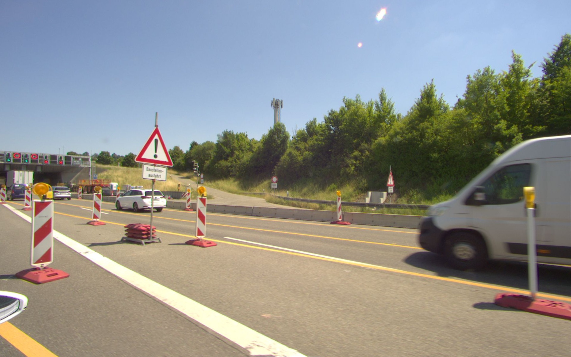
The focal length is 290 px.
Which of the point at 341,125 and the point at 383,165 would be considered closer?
the point at 383,165

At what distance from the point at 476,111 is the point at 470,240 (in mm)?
20382

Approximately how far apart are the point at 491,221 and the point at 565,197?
110 cm

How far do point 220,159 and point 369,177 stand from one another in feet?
151

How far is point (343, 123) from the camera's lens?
3674cm

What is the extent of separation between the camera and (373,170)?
2971cm

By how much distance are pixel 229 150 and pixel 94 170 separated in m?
40.0

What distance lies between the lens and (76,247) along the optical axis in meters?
7.55

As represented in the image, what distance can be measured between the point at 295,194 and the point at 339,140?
884 centimetres

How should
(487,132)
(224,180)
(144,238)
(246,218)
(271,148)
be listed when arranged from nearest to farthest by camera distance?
(144,238), (246,218), (487,132), (271,148), (224,180)

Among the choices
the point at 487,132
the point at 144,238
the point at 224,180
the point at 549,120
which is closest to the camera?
the point at 144,238

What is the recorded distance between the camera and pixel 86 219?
45.9ft

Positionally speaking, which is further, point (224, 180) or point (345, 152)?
point (224, 180)

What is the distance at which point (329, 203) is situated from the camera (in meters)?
24.2

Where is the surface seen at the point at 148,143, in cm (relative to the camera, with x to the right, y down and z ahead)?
(-375, -107, 796)

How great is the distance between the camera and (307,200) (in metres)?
26.6

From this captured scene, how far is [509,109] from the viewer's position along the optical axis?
22015mm

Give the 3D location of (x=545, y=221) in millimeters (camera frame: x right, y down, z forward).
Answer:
(4423, 619, 4971)

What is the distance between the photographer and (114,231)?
33.4 feet

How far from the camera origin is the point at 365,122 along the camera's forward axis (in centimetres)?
3356

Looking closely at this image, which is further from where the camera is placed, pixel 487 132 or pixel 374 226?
pixel 487 132

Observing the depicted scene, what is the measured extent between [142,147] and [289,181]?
3805 centimetres

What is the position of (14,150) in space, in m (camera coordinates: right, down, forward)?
(-63.60, -7.59, 68.52)
